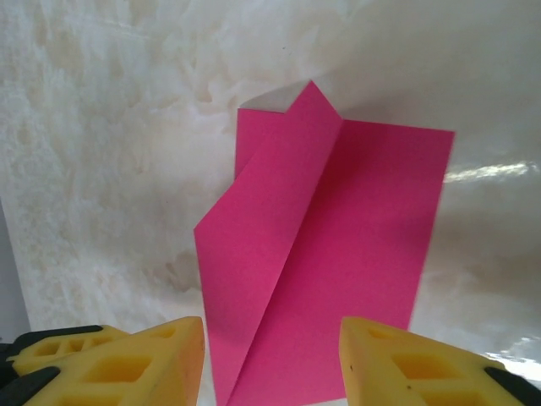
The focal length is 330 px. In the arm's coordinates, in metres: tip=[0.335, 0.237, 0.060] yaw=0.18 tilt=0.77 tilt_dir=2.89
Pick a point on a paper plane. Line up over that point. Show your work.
Paper plane: at (330, 254)
Going straight down, the gripper lands at: (355, 281)
Gap right in the image ≈ -0.011 m
Gap up in the image ≈ 0.009 m
Image right, in the arm's axes = (cos(yaw), sin(yaw)) = (cos(0.18), sin(0.18)) = (0.984, 0.179)
Image up, in the arm's axes = (-sin(yaw), cos(yaw)) = (-0.179, 0.984)
Move = gap right * image right + gap up * image up = -0.011 * (0.984, 0.179) + 0.009 * (-0.179, 0.984) = (-0.012, 0.007) m
Goal = tip + move = (0.335, 0.237) + (-0.012, 0.007) = (0.323, 0.244) m
Length of the move = sqrt((-0.012)^2 + 0.007^2) = 0.014 m
Lined up to begin with (within 0.02 m)? 0.014 < 0.02, so yes
